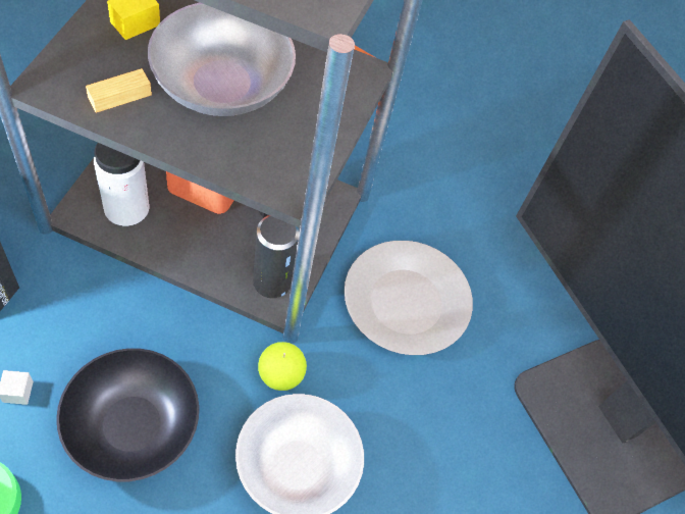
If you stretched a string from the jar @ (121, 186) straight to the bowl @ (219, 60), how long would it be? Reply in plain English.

I'd say 0.218m.

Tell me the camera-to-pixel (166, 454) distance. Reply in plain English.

It's 0.992m away.

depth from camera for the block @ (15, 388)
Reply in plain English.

About 0.996m from the camera.

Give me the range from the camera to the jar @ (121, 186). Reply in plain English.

I'd estimate 1.066m.

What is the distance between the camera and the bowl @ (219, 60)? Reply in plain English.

Estimated at 0.977m.

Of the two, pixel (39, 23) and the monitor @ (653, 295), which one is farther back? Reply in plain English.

Pixel (39, 23) is the farther one.

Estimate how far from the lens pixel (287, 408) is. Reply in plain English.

It's 1.035m away.

